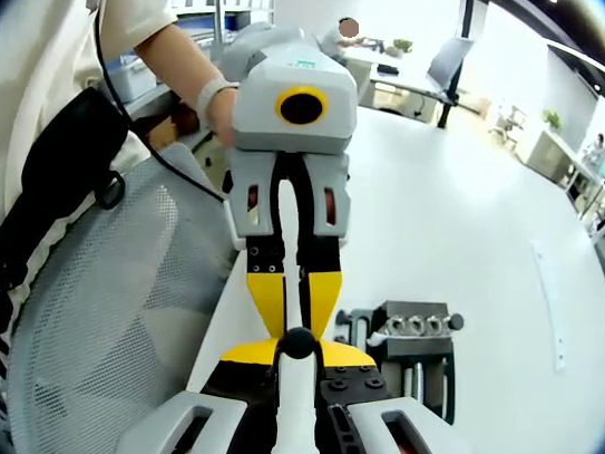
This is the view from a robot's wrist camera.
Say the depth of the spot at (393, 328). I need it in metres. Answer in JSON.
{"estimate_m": 0.20}
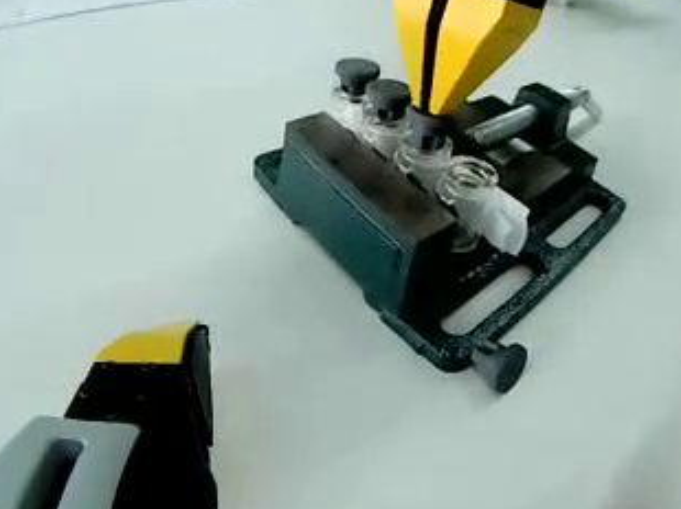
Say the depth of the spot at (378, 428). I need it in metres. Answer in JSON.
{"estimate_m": 0.14}
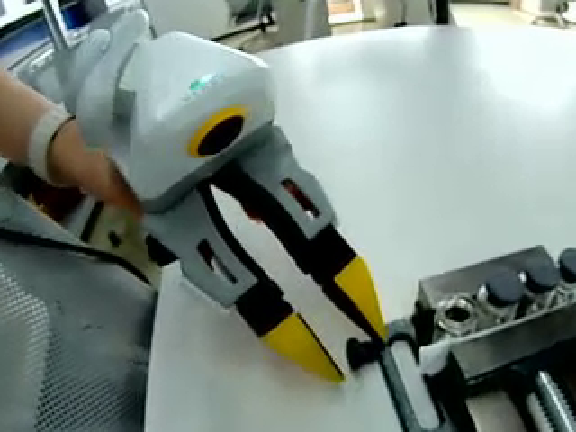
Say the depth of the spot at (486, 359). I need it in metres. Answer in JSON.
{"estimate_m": 0.14}
